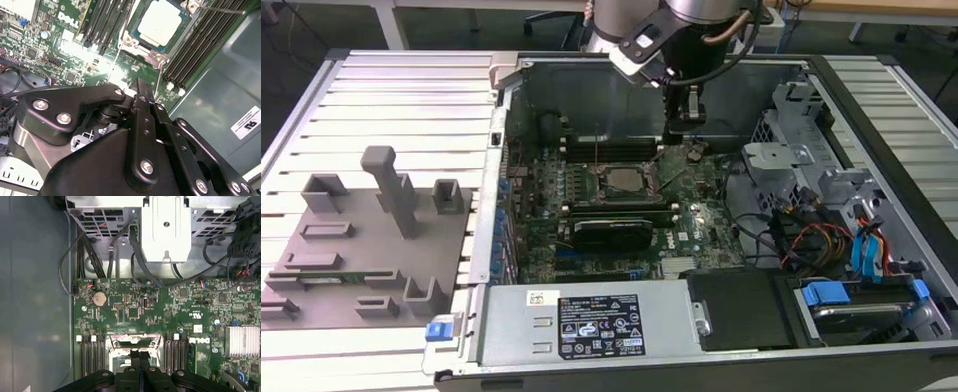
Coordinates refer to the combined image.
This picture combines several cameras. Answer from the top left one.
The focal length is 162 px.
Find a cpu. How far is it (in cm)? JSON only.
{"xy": [160, 25], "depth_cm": 19.7}
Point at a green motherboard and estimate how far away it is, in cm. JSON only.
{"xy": [69, 61], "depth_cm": 22.6}
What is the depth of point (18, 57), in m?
0.22
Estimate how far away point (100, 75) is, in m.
0.24
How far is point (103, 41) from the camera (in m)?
0.21
